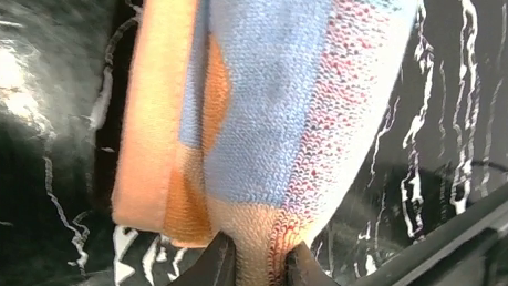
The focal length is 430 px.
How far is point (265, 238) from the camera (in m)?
0.122
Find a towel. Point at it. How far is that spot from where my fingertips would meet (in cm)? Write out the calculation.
Where the fingertips would meet: pixel (262, 246), depth ≈ 14.9 cm
Towel: pixel (275, 30), depth ≈ 10.8 cm
Forward = object depth − fingertip depth = 10.8 − 14.9 = -4.1 cm
Right of the fingertips ≈ 0.4 cm
Down from the fingertips ≈ -5.9 cm
Total distance = √(forward² + right² + down²) = √((-4.1)² + 0.4² + (-5.9)²) = 7.2 cm
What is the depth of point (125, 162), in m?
0.126
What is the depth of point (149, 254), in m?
0.156
